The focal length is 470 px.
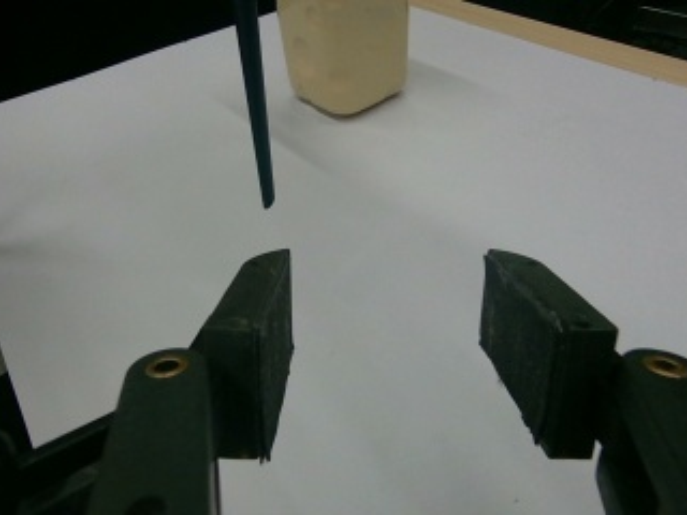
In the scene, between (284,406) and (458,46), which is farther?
(458,46)

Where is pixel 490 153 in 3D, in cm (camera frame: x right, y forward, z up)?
(10.3, 32.6, 7.3)

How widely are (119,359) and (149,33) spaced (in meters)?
0.55

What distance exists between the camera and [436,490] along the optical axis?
6.95 inches

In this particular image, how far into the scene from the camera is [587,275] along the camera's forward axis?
242 millimetres

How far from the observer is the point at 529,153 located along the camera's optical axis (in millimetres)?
322

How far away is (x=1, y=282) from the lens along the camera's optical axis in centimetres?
27.7

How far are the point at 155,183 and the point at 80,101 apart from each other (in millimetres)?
179

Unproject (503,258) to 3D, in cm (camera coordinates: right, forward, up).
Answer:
(3.3, 9.6, 0.0)

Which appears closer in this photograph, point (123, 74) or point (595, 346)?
point (595, 346)

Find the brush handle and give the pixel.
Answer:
[252,101]

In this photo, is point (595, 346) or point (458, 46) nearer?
point (595, 346)

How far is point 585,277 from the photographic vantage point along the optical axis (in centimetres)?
24.2

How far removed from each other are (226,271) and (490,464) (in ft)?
0.55

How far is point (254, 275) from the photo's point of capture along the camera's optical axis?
9.1cm

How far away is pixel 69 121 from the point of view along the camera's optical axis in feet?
1.35

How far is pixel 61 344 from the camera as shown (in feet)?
0.79

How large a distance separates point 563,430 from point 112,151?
1.267 ft

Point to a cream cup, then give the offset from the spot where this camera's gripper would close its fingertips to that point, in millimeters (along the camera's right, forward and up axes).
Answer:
(342, 52), offset (-11, 220, 153)
